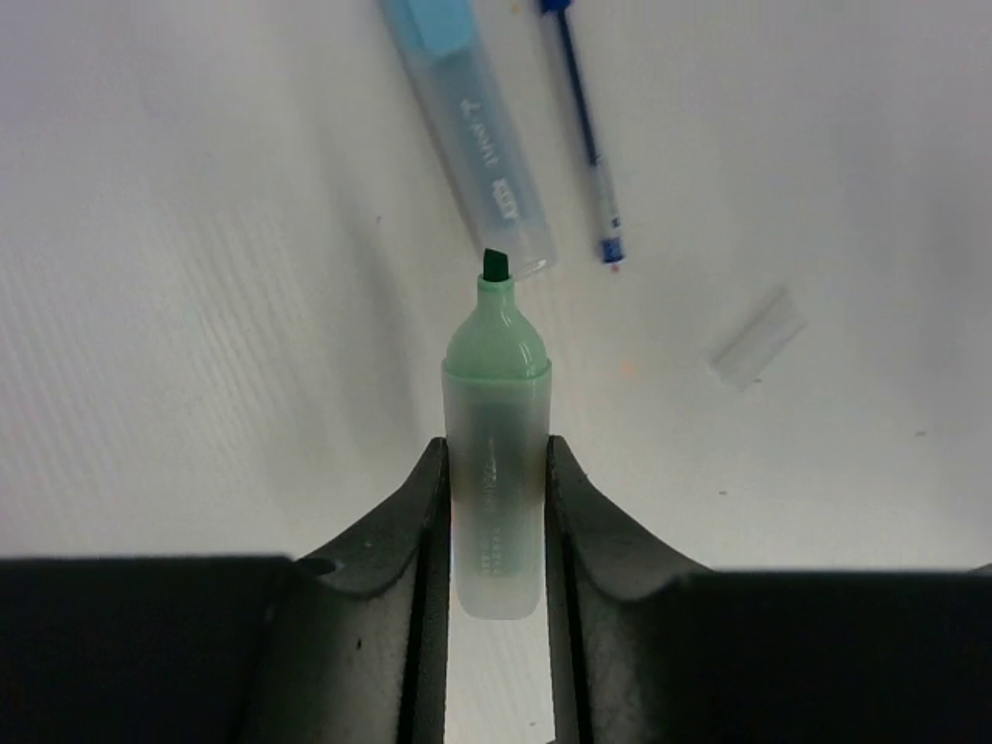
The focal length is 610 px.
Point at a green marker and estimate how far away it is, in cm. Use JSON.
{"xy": [498, 368], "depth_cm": 12.3}
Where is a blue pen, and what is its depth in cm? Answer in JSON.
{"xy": [611, 239], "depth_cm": 21.9}
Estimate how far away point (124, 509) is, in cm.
20.6
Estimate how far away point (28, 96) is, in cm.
17.0
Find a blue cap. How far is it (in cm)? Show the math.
Position in the image: (436, 27)
Edges: (394, 28), (475, 28)
Apparent span = 475 - 394 = 81 px
Physical span ≈ 2.5 cm
Distance from the camera = focal length × physical span / apparent span = 610 × 2.5 / 81 = 18.8 cm
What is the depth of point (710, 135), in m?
0.221
